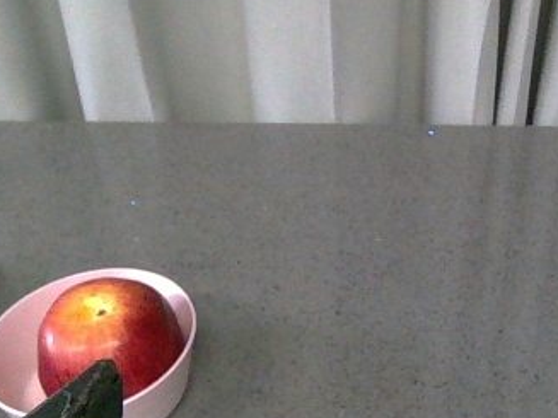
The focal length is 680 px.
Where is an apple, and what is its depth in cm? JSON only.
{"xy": [104, 319], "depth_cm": 36.0}
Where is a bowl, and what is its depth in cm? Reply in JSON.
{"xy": [7, 372], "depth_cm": 38.9}
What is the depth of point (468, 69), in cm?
67.7
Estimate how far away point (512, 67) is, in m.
0.68
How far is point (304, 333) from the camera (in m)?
0.45
